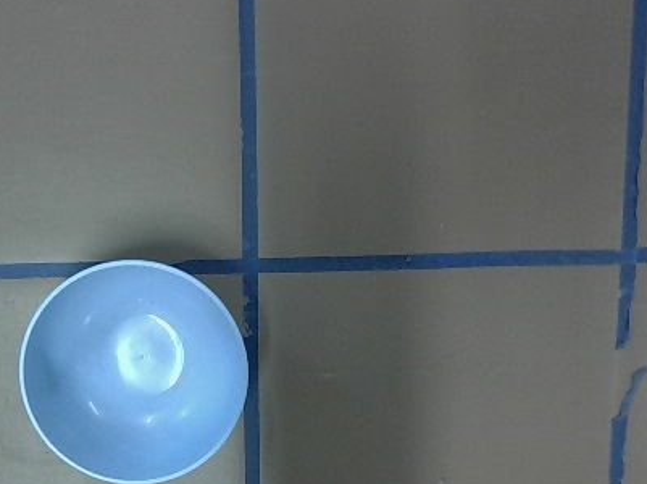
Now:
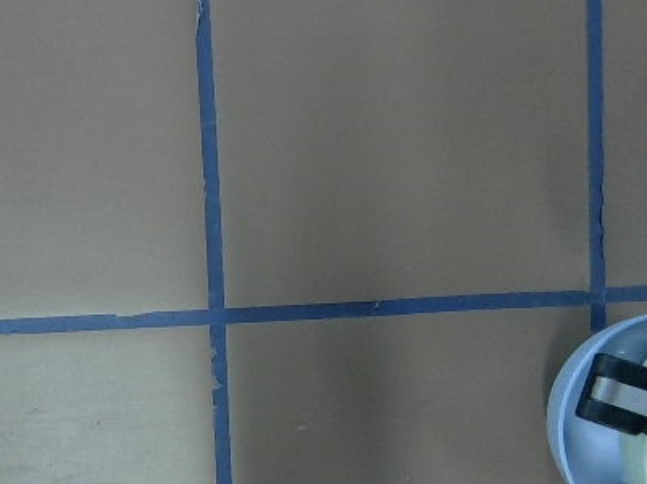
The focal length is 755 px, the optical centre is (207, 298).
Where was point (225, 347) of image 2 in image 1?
[257, 296]
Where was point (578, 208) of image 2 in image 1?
[614, 168]
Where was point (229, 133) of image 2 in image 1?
[269, 83]
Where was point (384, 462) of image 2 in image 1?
[408, 411]
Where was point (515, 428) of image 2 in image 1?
[538, 383]
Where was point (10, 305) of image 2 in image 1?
[48, 249]
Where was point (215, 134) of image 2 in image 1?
[254, 84]
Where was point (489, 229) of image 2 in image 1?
[524, 187]
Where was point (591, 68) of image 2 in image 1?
[637, 26]
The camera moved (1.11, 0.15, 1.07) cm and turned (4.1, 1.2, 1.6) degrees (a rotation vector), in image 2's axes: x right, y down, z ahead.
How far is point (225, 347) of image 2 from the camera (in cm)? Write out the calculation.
In image 1: (257, 296)
Lens distortion: small
With the camera's turn undone = (257, 296) rotated by (-4.1, -1.2, -1.6) degrees = (242, 349)
Disparity in x = 242 - 225 = 17 px
Pixels from centre = 242 - 207 = 35 px
Depth = (focal length · move right - pixels from centre · move ahead) / disparity = (755 · 1.11 - 35 · 1.07) / 17 = (838.05 - 37.45) / 17 = 800.6 / 17 = 47.1 cm
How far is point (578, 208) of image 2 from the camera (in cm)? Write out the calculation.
In image 1: (614, 168)
Lens distortion: small
With the camera's turn undone = (614, 168) rotated by (-4.1, -1.2, -1.6) degrees = (587, 213)
Disparity in x = 587 - 578 = 9 px, too small to triangulate
Estimated depth ≈ 46.4 cm
